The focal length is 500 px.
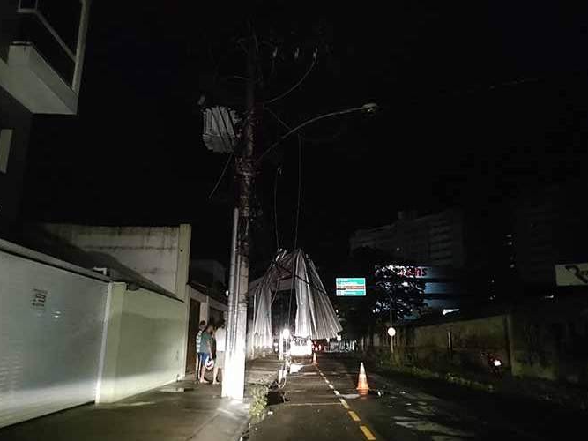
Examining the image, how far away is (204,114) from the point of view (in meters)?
13.7

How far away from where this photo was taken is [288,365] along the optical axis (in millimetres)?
27659

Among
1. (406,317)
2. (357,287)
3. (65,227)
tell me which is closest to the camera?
(65,227)

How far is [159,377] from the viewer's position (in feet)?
46.8

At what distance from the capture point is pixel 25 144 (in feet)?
41.2

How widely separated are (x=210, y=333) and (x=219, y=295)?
924 centimetres

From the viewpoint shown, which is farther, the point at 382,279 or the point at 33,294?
the point at 382,279

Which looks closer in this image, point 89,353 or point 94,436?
point 94,436

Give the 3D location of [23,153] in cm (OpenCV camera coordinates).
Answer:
(-673, -166, 1243)

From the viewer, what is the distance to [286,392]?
15.7 metres

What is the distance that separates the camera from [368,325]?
59290 mm

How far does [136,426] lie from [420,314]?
5989cm

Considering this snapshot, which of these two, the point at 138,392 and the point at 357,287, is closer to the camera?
the point at 138,392

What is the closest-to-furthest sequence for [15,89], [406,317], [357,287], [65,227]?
[15,89] → [65,227] → [357,287] → [406,317]

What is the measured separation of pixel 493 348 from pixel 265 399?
1087 centimetres

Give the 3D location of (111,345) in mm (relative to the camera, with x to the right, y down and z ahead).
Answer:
(-4008, 2740, 10963)

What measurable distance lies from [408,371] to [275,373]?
373 inches

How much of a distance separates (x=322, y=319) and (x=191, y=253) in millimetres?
16237

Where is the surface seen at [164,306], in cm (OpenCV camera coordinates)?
(-378, 250, 1454)

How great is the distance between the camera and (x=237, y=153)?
13.0m

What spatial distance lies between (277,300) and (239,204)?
352 inches

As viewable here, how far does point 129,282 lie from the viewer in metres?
11.4

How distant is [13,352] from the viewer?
7.79 m
